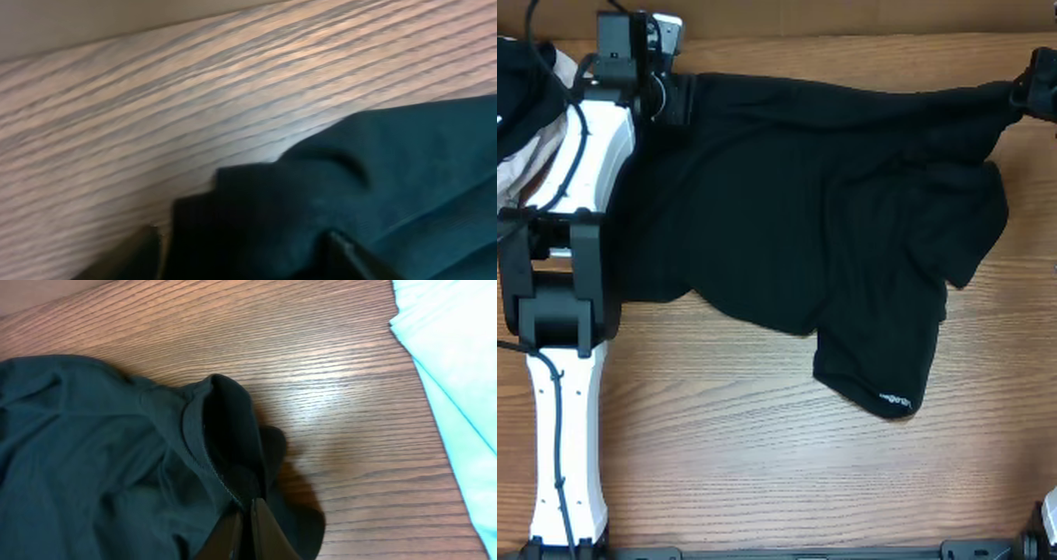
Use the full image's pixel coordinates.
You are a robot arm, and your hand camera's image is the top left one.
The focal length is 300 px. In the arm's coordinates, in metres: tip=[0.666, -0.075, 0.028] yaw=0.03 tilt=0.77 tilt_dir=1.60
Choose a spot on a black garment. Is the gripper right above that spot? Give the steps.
Black garment: pixel (397, 187)
Going straight down, the gripper lands at: (242, 240)
Gap right in the picture ~ 0.063 m
Gap up in the picture ~ 0.020 m
Picture right, in the arm's axes = (cos(yaw), sin(yaw)) = (cos(0.03), sin(0.03)) = (1.000, 0.030)
Picture up, in the arm's axes = (-sin(yaw), cos(yaw)) = (-0.030, 1.000)
Move = gap right * picture right + gap up * picture up = 0.063 * (1.000, 0.030) + 0.020 * (-0.030, 1.000) = (0.062, 0.022) m
New position = tip + move = (0.666, -0.075) + (0.062, 0.022) = (0.728, -0.053) m
Distance to move = sqrt(0.062**2 + 0.022**2) = 0.066 m
Lined up (within 0.02 m)? 0.066 >= 0.02, so no
